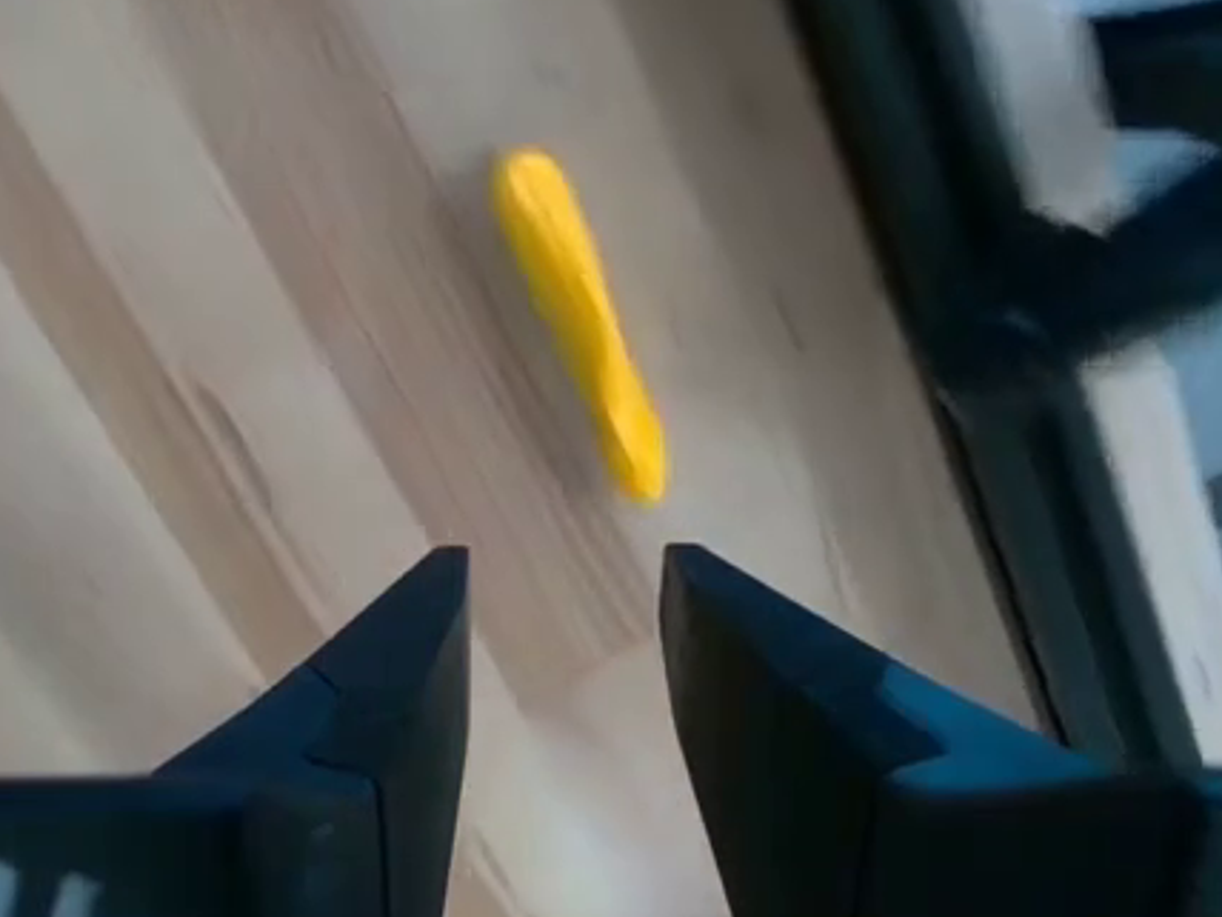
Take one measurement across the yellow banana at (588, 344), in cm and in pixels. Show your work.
True span ≈ 7.1 cm
Endpoints: (514, 149), (650, 504)
Span in the image = √((650 − 514)² + (504 − 149)²) = 380 px
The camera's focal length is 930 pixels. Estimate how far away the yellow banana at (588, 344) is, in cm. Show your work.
Depth = focal length × true span ÷ span in the image = 930 × 7.1 ÷ 380 = 17.4 cm
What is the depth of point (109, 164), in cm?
16.8
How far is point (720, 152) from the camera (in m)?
0.168
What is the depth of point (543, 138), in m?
0.168
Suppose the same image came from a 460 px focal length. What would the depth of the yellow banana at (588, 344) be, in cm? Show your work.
Depth = focal length × true span ÷ span in the image = 460 × 7.1 ÷ 380 = 8.6 cm
